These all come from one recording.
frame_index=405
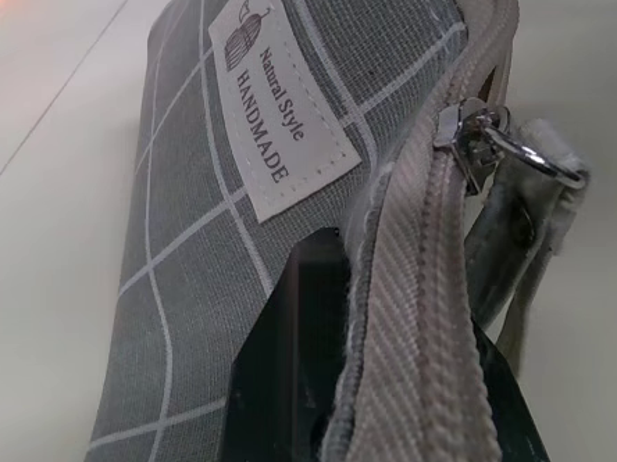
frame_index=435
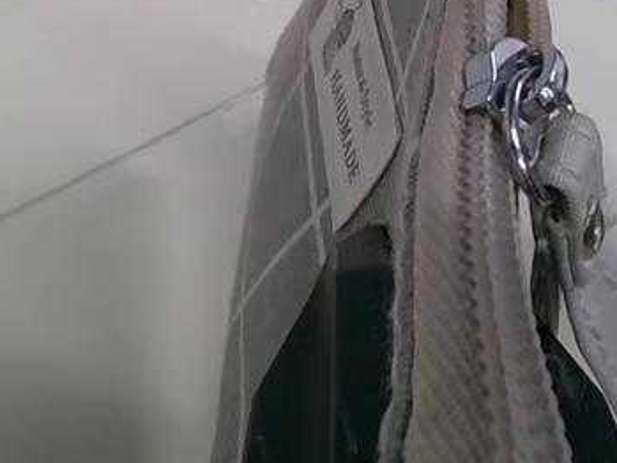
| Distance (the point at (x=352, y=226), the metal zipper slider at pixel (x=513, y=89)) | 1.3 inches |
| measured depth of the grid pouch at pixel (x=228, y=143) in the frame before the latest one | 5.2 inches |
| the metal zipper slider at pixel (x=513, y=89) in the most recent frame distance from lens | 3.1 inches |
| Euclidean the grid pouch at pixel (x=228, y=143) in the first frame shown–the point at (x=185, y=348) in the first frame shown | 1.9 inches |
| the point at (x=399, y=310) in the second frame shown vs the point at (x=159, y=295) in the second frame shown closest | the point at (x=399, y=310) in the second frame shown |
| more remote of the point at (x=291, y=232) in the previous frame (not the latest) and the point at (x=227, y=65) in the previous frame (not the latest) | the point at (x=227, y=65) in the previous frame (not the latest) |
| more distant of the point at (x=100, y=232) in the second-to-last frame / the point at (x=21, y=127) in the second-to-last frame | the point at (x=21, y=127) in the second-to-last frame |
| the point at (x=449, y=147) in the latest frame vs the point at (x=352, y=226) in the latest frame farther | the point at (x=352, y=226) in the latest frame |
